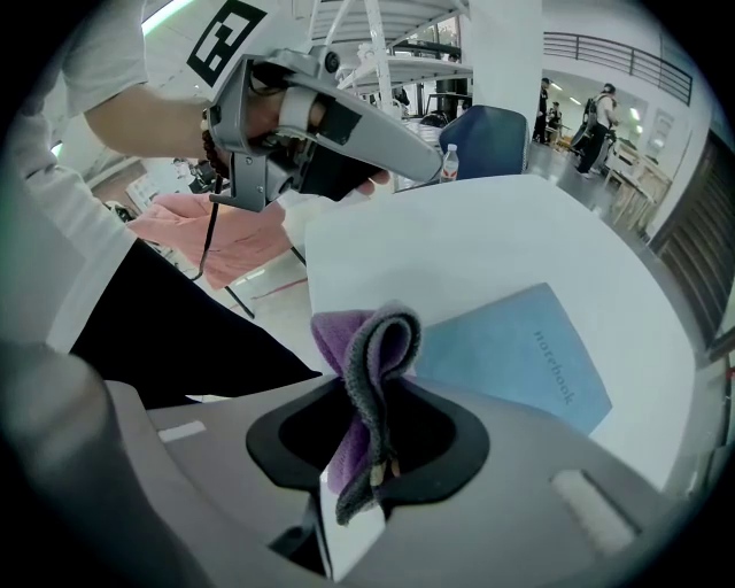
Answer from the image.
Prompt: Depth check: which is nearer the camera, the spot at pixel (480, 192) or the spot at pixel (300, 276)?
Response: the spot at pixel (480, 192)

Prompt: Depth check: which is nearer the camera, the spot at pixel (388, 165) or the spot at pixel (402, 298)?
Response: the spot at pixel (388, 165)

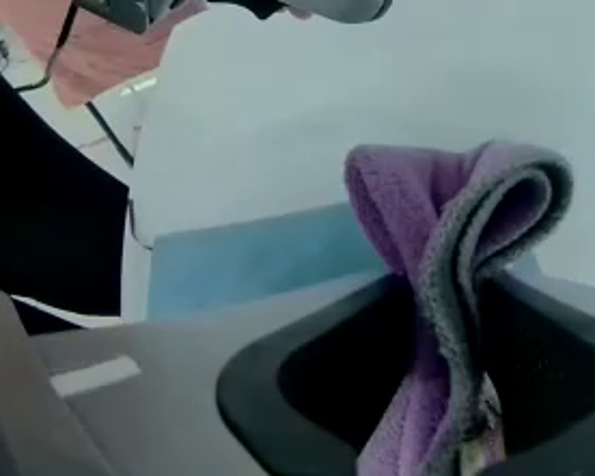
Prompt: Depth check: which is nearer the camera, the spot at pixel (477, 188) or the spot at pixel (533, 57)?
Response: the spot at pixel (477, 188)

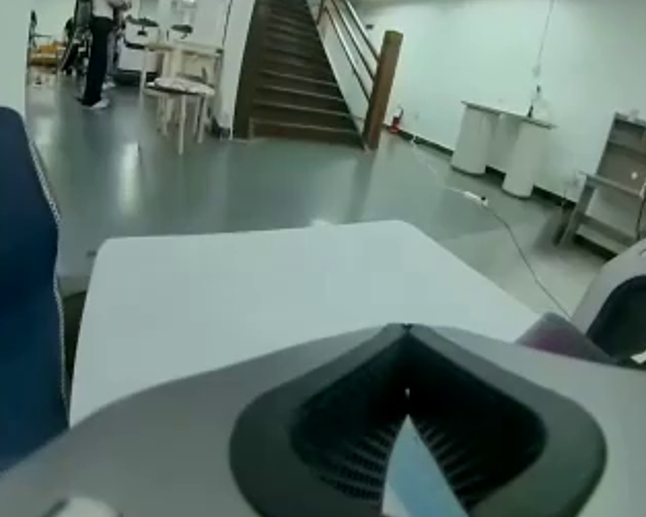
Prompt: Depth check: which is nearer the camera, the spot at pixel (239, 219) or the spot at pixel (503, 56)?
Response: the spot at pixel (239, 219)

